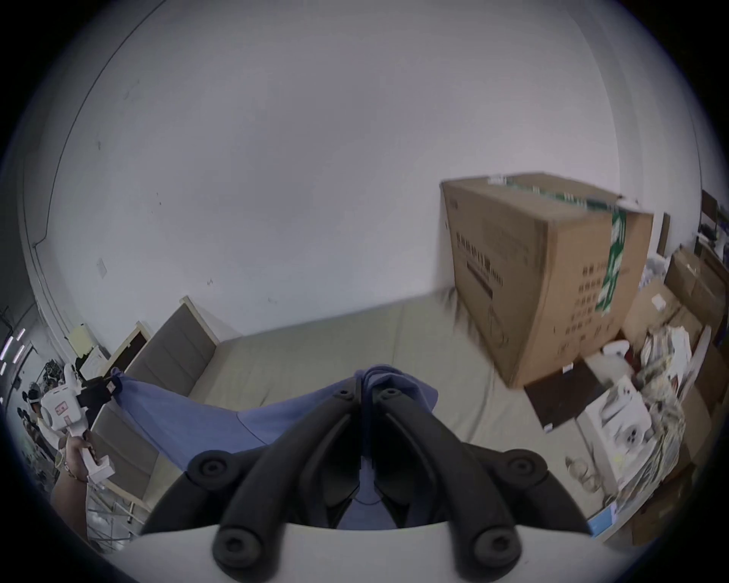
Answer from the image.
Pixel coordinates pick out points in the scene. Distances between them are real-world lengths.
Pixel (522,259) and pixel (364,131) are 70.5 cm apart.
The real-world distance between pixel (518,225) and pixel (328,294) is approximately 86.6 cm.
The estimated distance from pixel (248,135) to pixel (534,328) is 115.8 cm.
In this image, the depth of pixel (328,294) is roughly 105.3 cm.
Pixel (248,135) has a depth from the camera of 65.4 cm.
Between pixel (364,131) and pixel (522,259), the more distant from the lens is pixel (364,131).
Pixel (518,225) has a depth from the camera of 36.0 cm.
